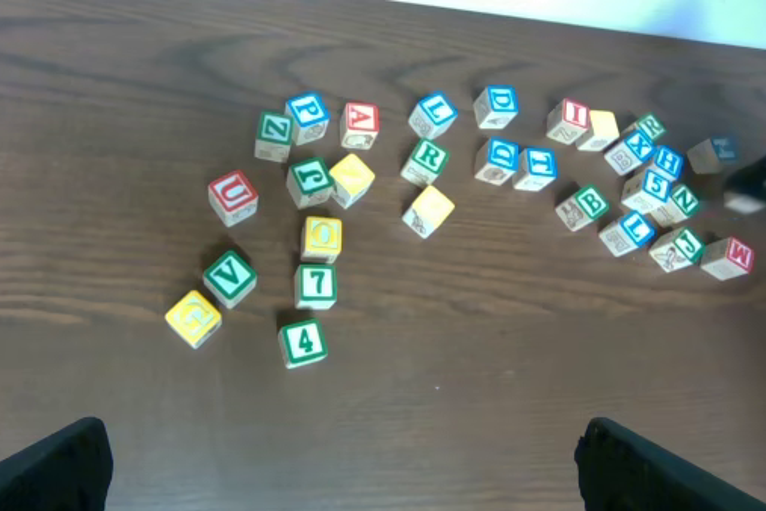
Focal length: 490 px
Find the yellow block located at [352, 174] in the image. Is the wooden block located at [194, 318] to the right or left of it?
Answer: left
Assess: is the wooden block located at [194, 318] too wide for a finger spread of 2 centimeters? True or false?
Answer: true
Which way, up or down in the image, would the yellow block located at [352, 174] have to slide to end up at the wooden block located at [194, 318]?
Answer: down
